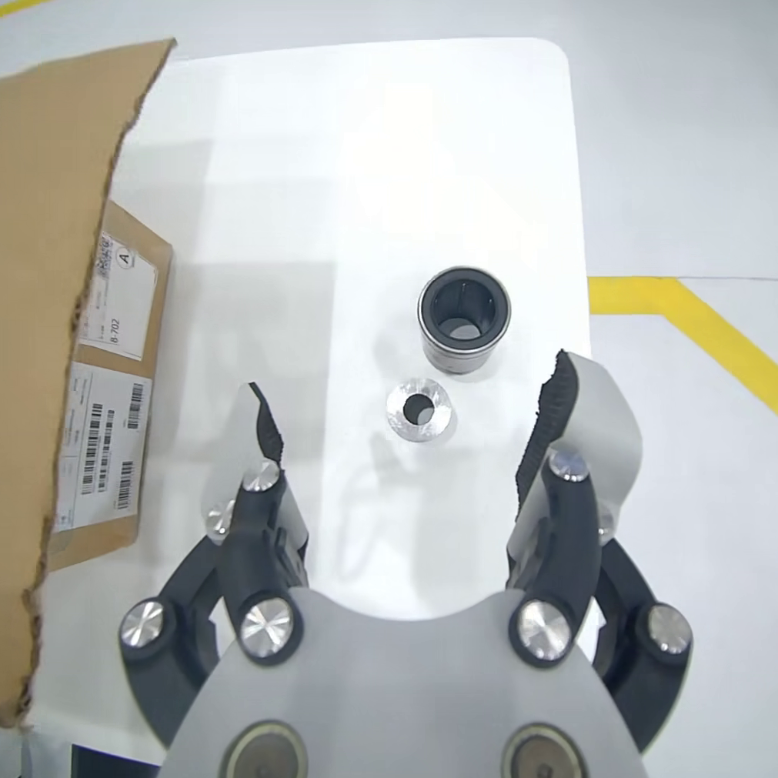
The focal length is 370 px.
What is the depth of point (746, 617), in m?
0.73
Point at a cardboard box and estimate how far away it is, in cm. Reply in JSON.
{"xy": [29, 144], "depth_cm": 11.7}
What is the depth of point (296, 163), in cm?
29.8
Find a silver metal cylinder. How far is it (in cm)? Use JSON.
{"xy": [463, 307], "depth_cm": 24.5}
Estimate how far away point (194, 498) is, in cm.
26.5
